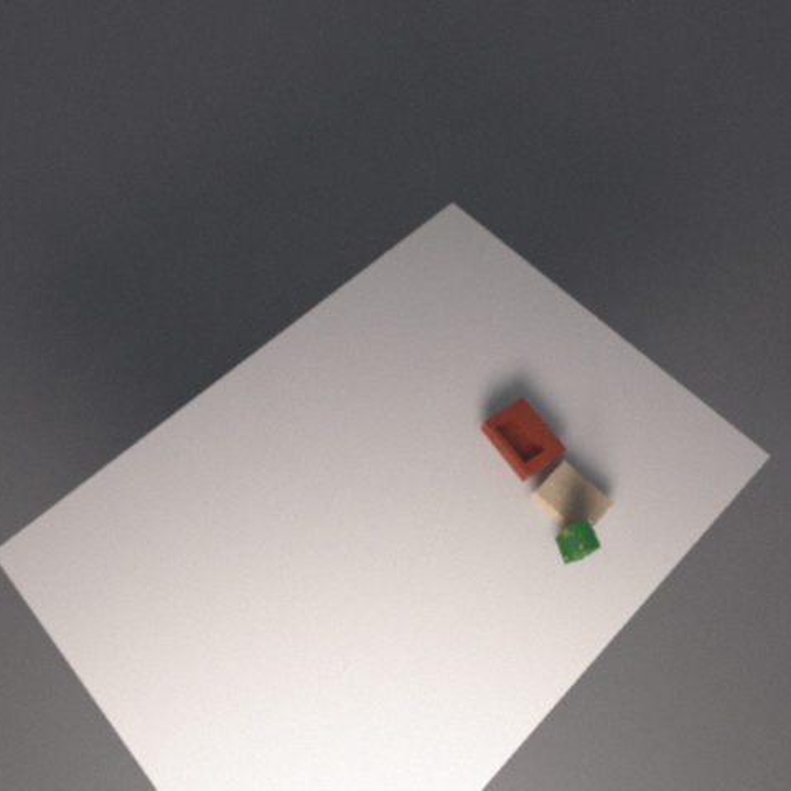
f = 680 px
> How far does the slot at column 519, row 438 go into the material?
About 1.4 centimetres.
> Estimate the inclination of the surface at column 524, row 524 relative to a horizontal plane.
About 0°.
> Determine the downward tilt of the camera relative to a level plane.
About 64°.
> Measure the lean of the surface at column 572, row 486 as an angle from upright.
About 90°.
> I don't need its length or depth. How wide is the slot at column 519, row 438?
About 4.2 centimetres.
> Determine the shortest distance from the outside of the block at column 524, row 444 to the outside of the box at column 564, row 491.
About 1.0 centimetres.
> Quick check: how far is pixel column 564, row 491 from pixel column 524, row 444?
About 9.9 centimetres.
